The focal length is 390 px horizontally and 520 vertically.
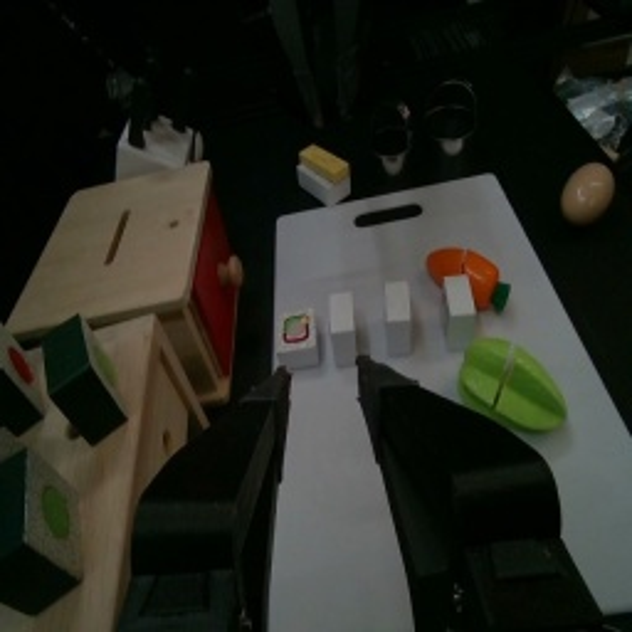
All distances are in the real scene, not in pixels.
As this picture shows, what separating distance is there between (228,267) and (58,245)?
15.7 centimetres

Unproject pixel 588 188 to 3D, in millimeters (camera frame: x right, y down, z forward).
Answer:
(285, -103, 402)

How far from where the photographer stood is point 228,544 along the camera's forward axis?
6.9 cm

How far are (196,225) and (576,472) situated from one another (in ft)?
1.117

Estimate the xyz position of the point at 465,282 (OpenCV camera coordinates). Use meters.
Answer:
(0.137, -0.025, 0.359)

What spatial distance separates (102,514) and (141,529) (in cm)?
13.8

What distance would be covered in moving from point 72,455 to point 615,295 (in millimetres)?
459

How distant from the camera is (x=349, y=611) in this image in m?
0.266

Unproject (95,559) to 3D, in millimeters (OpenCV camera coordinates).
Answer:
(-99, 80, 170)

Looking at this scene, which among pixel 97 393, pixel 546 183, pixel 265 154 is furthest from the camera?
pixel 265 154

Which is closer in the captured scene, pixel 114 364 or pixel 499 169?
pixel 114 364

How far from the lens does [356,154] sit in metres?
0.575

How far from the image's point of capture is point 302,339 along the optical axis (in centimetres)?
36.9

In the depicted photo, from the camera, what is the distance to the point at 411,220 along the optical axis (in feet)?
1.559

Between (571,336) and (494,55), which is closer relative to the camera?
(571,336)

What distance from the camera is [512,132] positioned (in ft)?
1.787

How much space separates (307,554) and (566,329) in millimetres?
280

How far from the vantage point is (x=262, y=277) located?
1.531ft

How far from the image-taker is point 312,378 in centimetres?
37.4

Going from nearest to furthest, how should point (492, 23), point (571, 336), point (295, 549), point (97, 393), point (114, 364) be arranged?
point (97, 393) < point (114, 364) < point (295, 549) < point (571, 336) < point (492, 23)

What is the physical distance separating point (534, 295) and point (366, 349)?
0.173 metres

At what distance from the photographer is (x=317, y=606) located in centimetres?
27.1

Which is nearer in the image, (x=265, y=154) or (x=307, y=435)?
(x=307, y=435)
